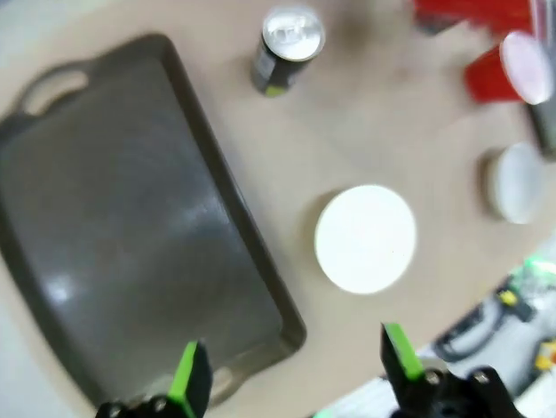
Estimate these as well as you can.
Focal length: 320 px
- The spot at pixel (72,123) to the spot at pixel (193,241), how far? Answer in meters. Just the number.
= 0.178
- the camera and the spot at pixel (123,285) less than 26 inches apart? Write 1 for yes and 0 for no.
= 1
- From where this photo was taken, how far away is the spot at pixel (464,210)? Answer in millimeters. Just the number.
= 431
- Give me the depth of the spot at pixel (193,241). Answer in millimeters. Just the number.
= 323
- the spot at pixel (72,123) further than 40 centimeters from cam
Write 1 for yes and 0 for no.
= 0
